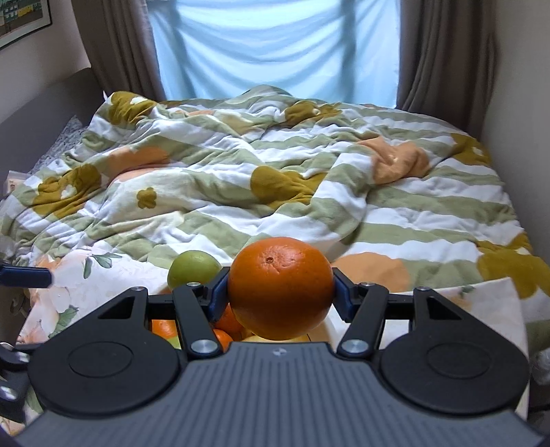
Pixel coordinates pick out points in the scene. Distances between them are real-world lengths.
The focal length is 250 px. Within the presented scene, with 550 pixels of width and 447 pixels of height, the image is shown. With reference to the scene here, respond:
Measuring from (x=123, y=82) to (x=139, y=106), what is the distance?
525 mm

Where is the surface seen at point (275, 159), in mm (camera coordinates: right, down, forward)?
(-9, -156, 754)

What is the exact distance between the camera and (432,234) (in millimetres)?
477

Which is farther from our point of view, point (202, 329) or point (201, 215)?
point (201, 215)

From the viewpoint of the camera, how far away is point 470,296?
8.44 inches

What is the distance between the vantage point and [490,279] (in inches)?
12.90

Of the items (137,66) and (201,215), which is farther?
(137,66)

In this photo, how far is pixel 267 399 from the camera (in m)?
0.040

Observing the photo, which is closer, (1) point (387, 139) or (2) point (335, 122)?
(1) point (387, 139)

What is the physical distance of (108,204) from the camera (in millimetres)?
627

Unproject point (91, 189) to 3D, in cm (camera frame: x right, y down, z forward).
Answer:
(-66.9, -7.8, 74.0)

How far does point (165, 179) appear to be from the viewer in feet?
2.131

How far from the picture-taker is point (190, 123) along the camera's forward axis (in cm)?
77.2

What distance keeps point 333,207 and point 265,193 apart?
17.4cm

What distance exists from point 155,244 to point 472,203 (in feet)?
2.665

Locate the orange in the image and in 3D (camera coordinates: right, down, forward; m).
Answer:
(280,287), at (0.001, 0.032, 0.104)

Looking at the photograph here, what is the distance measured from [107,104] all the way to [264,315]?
1.144m

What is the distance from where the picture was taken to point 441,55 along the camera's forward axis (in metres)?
0.777
